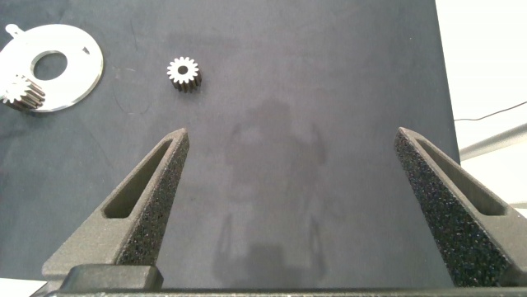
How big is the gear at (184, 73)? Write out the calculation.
Actual span ≈ 4.6 cm
Edges: (175, 59), (194, 88)
Span in the image = √((194 - 175)² + (88 - 59)²) = 35 px
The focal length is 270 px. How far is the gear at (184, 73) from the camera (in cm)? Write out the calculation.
Depth = focal length × actual span / span in the image = 270 × 4.6 / 35 = 35.5 cm
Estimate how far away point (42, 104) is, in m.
0.359
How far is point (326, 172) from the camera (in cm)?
36.2
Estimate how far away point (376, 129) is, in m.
0.385
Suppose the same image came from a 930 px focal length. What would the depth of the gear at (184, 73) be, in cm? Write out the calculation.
Depth = focal length × actual span / span in the image = 930 × 4.6 / 35 = 122.2 cm
